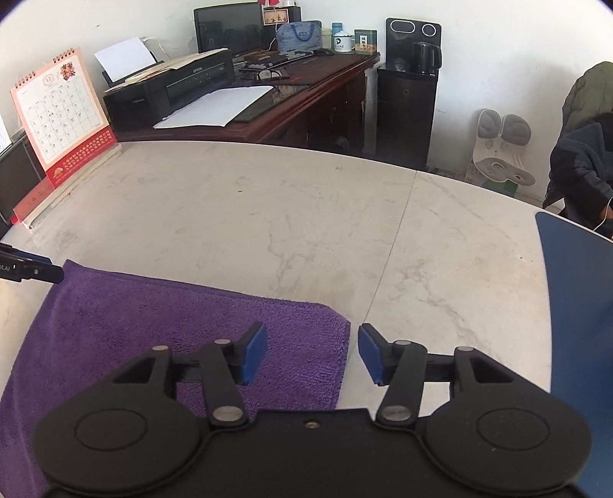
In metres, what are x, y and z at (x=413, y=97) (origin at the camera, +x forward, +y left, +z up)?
(1.203, -0.509, 0.839)

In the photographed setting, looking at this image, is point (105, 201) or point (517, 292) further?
point (105, 201)

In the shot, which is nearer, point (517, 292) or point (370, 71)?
point (517, 292)

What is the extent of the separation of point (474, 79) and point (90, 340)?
1868 millimetres

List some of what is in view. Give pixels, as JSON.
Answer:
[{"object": "red desk calendar", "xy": [63, 114]}]

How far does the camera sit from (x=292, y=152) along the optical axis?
37.3 cm

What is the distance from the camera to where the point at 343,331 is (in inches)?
7.28

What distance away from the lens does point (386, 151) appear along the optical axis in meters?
1.503

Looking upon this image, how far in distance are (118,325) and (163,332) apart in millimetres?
51

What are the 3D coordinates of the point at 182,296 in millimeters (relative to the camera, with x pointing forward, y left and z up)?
(219, 108, -28)

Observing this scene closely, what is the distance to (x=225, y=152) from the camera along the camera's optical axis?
0.396 m

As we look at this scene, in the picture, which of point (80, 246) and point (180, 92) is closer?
point (80, 246)

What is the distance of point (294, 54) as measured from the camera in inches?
42.66

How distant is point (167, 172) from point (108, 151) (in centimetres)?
23.5

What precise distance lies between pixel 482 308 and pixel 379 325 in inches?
3.37

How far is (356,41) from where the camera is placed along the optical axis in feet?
3.906

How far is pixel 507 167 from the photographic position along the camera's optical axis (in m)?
1.360

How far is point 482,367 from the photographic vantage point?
0.072m
